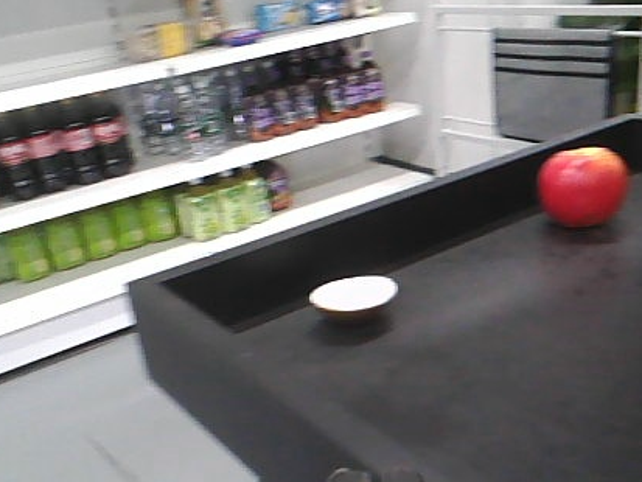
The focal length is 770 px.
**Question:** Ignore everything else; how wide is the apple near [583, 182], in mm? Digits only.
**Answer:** 97

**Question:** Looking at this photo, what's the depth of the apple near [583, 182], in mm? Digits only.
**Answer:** 847

